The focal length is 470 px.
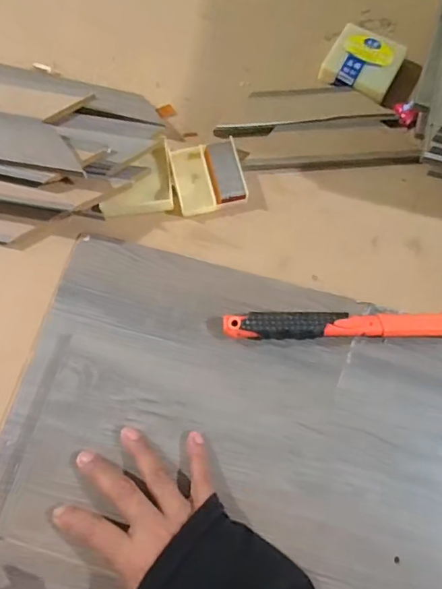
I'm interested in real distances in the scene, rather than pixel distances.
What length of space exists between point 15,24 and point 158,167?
25.2cm

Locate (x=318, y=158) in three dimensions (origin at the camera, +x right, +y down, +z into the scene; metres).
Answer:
(0.097, -0.136, 0.468)

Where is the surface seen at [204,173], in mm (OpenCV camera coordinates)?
(-16, -121, 468)

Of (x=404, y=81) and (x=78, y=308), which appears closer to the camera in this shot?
(x=78, y=308)

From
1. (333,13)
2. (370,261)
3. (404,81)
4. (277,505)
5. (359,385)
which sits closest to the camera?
(277,505)

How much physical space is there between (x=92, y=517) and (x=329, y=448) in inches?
7.28

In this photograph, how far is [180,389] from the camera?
392 millimetres

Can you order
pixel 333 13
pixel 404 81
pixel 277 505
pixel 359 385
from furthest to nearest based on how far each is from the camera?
pixel 333 13 → pixel 404 81 → pixel 359 385 → pixel 277 505

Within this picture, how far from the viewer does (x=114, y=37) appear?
1.748 ft

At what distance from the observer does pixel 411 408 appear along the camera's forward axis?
15.34 inches

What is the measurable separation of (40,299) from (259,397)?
0.713 ft

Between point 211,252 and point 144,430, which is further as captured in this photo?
point 211,252

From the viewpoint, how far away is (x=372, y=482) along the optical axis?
362mm

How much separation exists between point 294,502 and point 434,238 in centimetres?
27.5

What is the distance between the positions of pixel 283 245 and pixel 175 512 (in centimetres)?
25.3

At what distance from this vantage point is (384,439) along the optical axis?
14.79 inches

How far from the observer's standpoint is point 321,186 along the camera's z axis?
0.46 m

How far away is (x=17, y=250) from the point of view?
44.5cm

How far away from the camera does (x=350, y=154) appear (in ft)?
1.53

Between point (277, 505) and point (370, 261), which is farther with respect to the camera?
point (370, 261)

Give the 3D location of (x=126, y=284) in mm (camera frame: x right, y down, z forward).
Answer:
(-87, -9, 431)

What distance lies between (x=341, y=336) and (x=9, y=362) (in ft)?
0.97

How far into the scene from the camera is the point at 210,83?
0.51m
